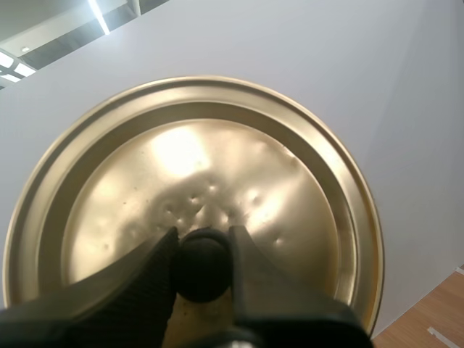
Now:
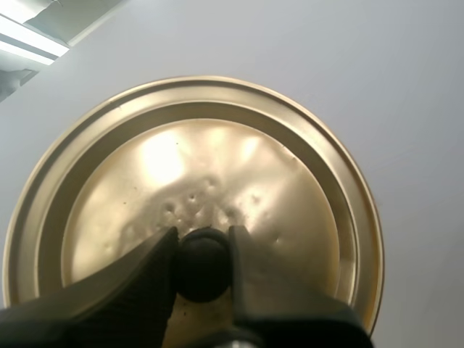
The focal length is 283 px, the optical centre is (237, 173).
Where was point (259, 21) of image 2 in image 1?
[194, 65]
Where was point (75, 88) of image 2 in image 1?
[33, 101]
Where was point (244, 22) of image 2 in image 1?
[182, 65]
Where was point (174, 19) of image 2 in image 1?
[125, 56]
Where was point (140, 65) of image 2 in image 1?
[93, 88]
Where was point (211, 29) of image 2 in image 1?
[155, 66]
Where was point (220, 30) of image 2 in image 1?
[163, 68]
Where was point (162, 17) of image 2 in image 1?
[115, 52]
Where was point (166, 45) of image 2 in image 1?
[117, 74]
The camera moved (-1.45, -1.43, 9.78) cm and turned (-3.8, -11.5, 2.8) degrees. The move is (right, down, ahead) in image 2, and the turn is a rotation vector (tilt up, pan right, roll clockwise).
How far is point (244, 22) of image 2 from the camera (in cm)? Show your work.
Match in image 1: (182, 65)
Lens distortion: small
Without the rotation = (182, 65) rotated by (3.8, 11.5, -2.8) degrees = (233, 47)
Shift in y = 47 - 22 = 25 px
Pixels from centre = 47 - 173 = -126 px
Depth = (focal length * move down - pixels from centre * move ahead) / shift = (283 * (-1.43) - (-126) * 9.78) / 25 = (-404.69 - (-1232.28)) / 25 = 827.59 / 25 = 33.1 cm
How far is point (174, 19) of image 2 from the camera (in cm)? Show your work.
Match in image 1: (125, 56)
Lens distortion: small
Without the rotation = (125, 56) rotated by (3.8, 11.5, -2.8) degrees = (179, 45)
Shift in y = 45 - 19 = 26 px
Pixels from centre = 45 - 173 = -128 px
Depth = (focal length * move down - pixels from centre * move ahead) / shift = (283 * (-1.43) - (-128) * 9.78) / 26 = (-404.69 - (-1251.84)) / 26 = 847.15 / 26 = 32.6 cm
